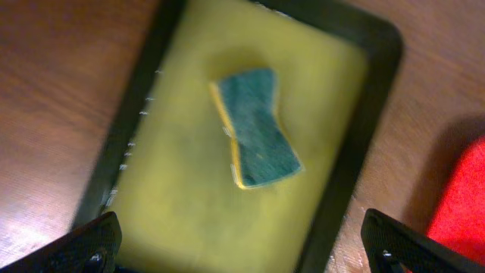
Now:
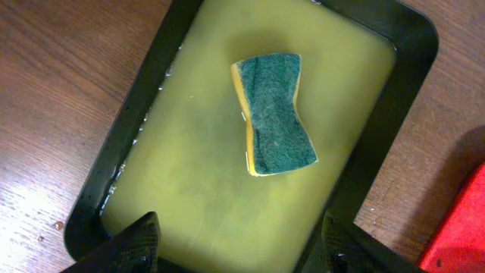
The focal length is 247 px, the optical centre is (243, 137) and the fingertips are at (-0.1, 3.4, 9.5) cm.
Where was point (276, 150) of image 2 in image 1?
[261, 163]
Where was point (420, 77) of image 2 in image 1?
[389, 80]
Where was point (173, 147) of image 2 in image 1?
[160, 169]
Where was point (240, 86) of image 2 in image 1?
[220, 103]
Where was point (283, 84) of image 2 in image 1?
[262, 98]
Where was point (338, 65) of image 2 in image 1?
[314, 74]
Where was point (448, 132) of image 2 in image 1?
[428, 127]
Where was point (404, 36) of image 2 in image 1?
[373, 42]
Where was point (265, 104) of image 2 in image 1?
[246, 119]
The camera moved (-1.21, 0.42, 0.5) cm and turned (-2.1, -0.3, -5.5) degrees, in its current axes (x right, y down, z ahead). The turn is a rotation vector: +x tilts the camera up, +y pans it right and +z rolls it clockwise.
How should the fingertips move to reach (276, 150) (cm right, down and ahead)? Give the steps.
In image 1: (261, 163)
Lens distortion: small
Without the rotation = (261, 163) rotated by (2.1, 0.3, 5.5) degrees = (260, 156)
Shift in x = 260 - 276 = -16 px
Pixels from centre = 260 - 243 = 17 px
Depth = (focal length × move right - pixels from centre × move ahead) / shift = (247 × (-1.21) - 17 × 0.5) / (-16) = (-298.87 - 8.5) / (-16) = -307.37 / (-16) = 19.2 cm
Right of the camera = (x - centre x) × depth / focal length = (276 - 243) × 19.2 / 247 = 2.6 cm
Down from the camera = (y - centre y) × depth / focal length = (150 - 137) × 19.2 / 247 = 1.0 cm
From the fingertips = (right, down, depth) - fingertips = (2.6, 1.0, 19.2) - (-0.1, 3.4, 9.5) = (2.7, -2.4, 9.7) cm
Is that point where the fingertips would close? no
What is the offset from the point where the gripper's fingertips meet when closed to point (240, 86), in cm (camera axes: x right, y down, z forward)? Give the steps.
In image 1: (220, 103)
Lens distortion: small
Without the rotation = (220, 103) rotated by (2.1, 0.3, 5.5) degrees = (225, 92)
Shift in x = 225 - 240 = -15 px
Pixels from centre = 225 - 243 = -18 px
Depth = (focal length × move right - pixels from centre × move ahead) / shift = (247 × (-1.21) - (-18) × 0.5) / (-15) = (-298.87 - (-9)) / (-15) = -289.87 / (-15) = 19.3 cm
Right of the camera = (x - centre x) × depth / focal length = (240 - 243) × 19.3 / 247 = -0.2 cm
Down from the camera = (y - centre y) × depth / focal length = (86 - 137) × 19.3 / 247 = -4.0 cm
From the fingertips = (right, down, depth) - fingertips = (-0.2, -4.0, 19.3) - (-0.1, 3.4, 9.5) = (-0.1, -7.4, 9.8) cm
Is that point where the fingertips would close? no
